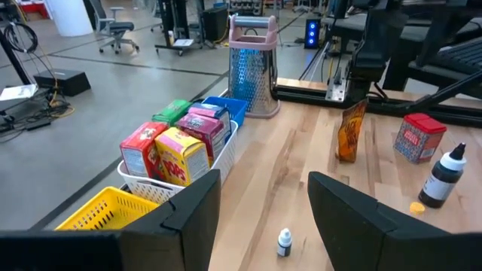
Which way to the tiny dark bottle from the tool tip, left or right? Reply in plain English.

For alignment with the tiny dark bottle, the direction of travel is right.

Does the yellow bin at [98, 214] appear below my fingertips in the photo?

Yes.

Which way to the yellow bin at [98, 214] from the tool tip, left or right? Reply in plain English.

For alignment with the yellow bin, the direction of travel is left.

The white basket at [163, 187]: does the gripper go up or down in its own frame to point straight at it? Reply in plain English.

To aim directly at the white basket at [163, 187], the end effector must shift, in its own frame, down.

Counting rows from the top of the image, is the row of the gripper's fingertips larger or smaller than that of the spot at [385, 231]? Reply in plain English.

The row number is smaller for the gripper's fingertips.

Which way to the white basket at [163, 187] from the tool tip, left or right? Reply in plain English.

For alignment with the white basket, the direction of travel is left.

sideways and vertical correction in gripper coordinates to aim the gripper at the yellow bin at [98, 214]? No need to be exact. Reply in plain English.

The alignment correction needed for the yellow bin at [98, 214] in the gripper's own frame is 23 cm left and 18 cm down.

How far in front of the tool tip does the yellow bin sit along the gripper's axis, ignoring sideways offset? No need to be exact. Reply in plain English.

Along the gripper's pointing direction, the yellow bin lies ahead of the fingertips by 21 cm.

